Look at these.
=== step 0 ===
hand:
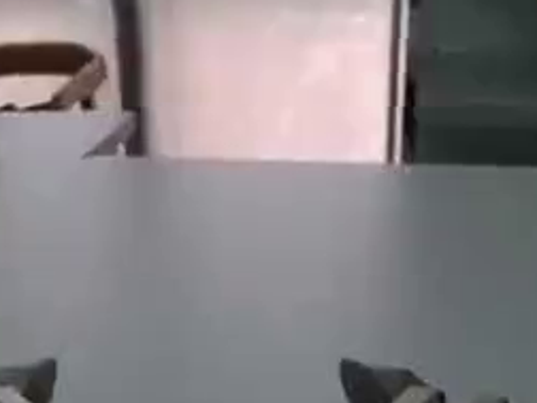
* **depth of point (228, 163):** 0.72 meters
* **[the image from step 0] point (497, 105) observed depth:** 1.18 meters
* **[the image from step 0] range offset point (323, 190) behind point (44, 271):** 0.15 meters
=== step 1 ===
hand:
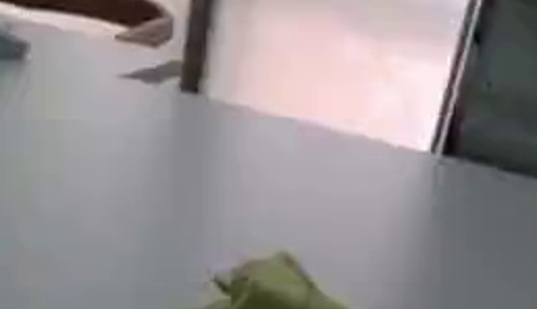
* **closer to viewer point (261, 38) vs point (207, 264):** point (207, 264)
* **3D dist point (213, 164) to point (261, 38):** 1.37 meters
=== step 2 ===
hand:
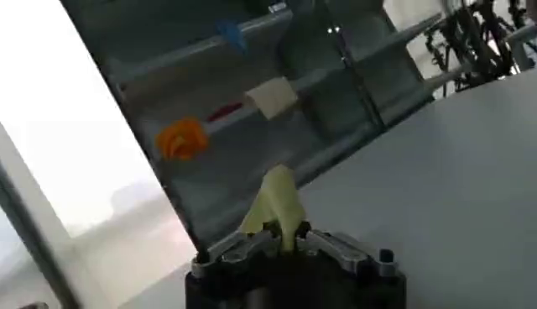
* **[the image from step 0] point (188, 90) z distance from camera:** 1.87 meters
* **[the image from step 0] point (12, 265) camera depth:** 0.50 meters
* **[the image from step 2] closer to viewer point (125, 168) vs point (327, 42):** point (327, 42)
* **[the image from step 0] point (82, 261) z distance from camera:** 0.50 meters
